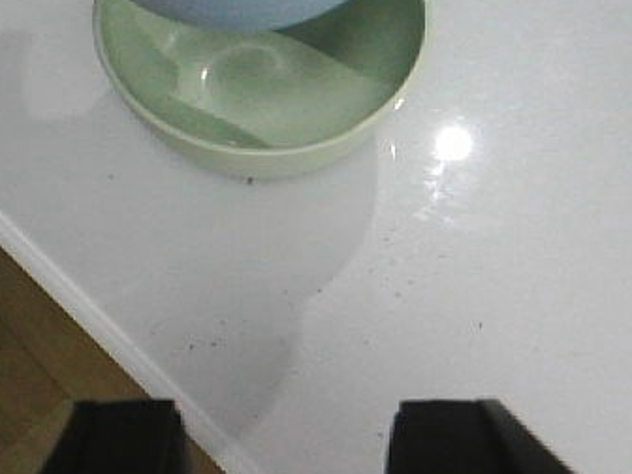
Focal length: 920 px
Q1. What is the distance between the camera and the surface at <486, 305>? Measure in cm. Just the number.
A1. 37.9

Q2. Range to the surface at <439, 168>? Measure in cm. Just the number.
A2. 40.4

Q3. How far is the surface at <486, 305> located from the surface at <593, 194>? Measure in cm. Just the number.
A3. 7.2

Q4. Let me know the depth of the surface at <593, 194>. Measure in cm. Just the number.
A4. 40.4

